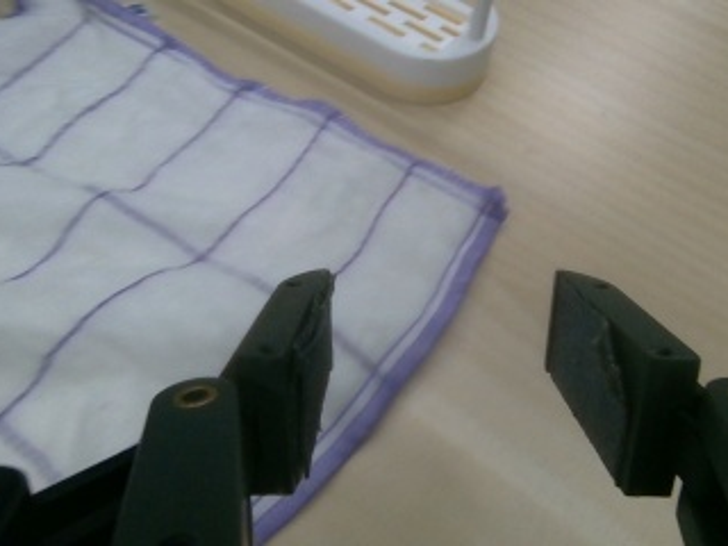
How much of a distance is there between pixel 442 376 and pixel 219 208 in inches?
4.31

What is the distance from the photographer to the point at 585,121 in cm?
23.1

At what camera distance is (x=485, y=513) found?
0.491ft

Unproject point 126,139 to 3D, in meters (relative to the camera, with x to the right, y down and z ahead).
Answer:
(-0.101, -0.057, 0.217)

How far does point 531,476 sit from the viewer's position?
155mm

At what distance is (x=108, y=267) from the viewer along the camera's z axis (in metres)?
0.188

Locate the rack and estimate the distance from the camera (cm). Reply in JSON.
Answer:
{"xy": [392, 39], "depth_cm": 21.7}

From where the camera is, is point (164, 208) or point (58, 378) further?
point (164, 208)

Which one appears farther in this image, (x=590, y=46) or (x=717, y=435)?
(x=590, y=46)

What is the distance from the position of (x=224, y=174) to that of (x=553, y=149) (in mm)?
147

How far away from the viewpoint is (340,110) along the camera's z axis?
9.04 inches

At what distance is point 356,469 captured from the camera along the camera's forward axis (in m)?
0.155

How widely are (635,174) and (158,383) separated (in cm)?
21.3

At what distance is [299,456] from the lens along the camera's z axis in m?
0.072

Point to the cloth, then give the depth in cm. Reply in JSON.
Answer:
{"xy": [119, 214], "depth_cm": 19.9}

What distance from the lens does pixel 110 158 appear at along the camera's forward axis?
21.2cm

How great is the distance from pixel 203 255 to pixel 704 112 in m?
0.247

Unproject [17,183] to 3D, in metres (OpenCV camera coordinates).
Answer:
(-0.138, -0.036, 0.205)

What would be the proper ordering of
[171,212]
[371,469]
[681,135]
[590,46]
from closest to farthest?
[371,469] → [171,212] → [681,135] → [590,46]
